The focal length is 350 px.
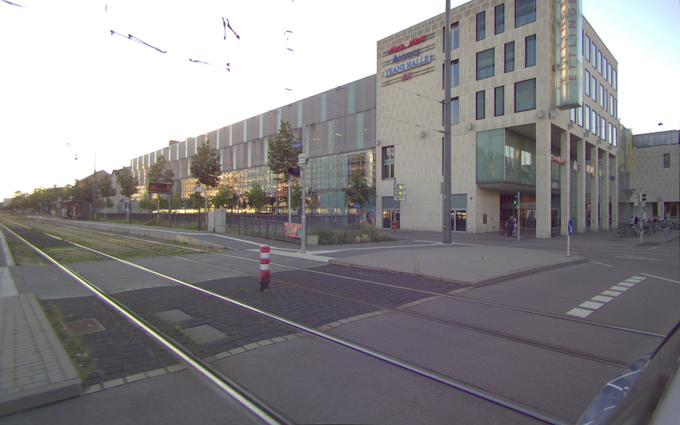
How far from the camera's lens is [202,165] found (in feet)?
84.1

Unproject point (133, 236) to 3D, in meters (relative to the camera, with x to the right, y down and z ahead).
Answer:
(-11.44, 1.55, 19.90)

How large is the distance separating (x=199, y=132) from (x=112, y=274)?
70.1m

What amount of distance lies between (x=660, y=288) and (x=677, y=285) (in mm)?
724

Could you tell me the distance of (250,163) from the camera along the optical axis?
196 ft

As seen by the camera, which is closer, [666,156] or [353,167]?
[353,167]

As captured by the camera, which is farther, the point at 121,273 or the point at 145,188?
the point at 145,188

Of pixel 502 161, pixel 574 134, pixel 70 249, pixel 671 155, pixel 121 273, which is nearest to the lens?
pixel 121 273

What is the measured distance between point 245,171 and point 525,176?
143 ft

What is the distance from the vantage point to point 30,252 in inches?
512

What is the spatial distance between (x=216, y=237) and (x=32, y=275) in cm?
900

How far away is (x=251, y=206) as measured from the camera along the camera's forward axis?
59.2m

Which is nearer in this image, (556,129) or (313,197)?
(556,129)

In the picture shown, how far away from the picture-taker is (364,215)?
41.8 metres

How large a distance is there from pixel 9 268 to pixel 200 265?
14.6 feet

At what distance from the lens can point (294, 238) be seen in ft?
56.5

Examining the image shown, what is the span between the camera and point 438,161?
34811mm

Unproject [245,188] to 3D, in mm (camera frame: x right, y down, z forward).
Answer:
(-15589, -3353, 60769)

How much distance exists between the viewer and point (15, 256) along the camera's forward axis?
449 inches

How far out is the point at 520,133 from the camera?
106 ft

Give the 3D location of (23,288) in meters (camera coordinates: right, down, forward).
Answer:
(-5.68, 1.41, 6.40)

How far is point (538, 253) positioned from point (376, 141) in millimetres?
28996

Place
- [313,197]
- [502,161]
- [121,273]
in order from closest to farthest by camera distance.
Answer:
[121,273]
[502,161]
[313,197]
